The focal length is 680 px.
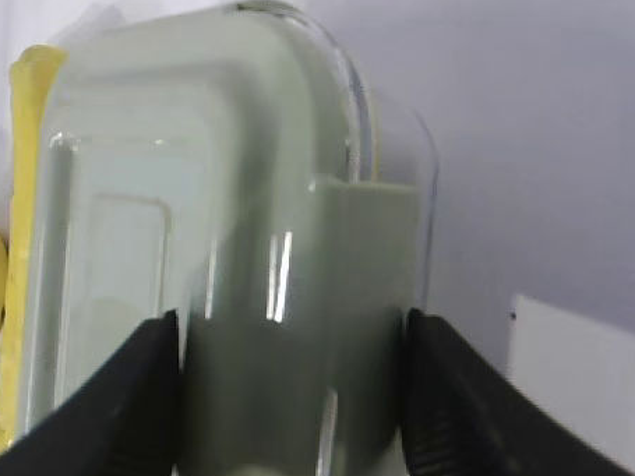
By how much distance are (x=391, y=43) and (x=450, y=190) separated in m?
0.040

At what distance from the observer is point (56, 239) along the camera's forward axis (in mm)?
153

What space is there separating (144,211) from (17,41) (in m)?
0.230

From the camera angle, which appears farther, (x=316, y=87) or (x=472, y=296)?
(x=472, y=296)

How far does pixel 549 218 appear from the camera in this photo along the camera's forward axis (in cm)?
13.7

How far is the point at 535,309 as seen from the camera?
0.139 m

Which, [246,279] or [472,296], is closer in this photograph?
[246,279]

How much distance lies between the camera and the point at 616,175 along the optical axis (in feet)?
0.423

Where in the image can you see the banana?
[25,253]

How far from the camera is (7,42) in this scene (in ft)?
1.055

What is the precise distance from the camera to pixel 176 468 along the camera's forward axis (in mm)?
115

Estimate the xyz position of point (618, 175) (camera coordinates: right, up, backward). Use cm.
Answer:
(5.5, 1.2, -12.8)

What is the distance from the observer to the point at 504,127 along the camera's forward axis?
14.4cm

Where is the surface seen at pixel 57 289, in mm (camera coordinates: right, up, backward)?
(-58, -12, -153)

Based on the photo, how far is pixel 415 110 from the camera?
0.523 feet

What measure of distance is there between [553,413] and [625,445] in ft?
0.045

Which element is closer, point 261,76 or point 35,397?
point 261,76

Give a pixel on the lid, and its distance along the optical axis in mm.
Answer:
[194, 226], 115 mm

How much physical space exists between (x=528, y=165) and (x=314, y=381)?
6.7 cm
